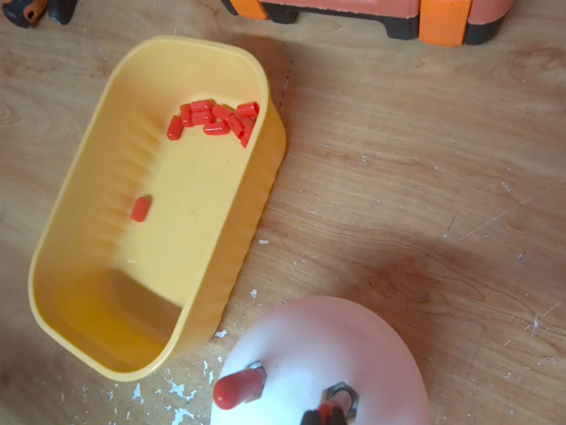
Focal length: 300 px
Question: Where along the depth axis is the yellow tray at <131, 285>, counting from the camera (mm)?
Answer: Maybe 302 millimeters.

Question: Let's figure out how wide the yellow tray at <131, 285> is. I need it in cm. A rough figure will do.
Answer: Around 17 centimeters, I'd say.

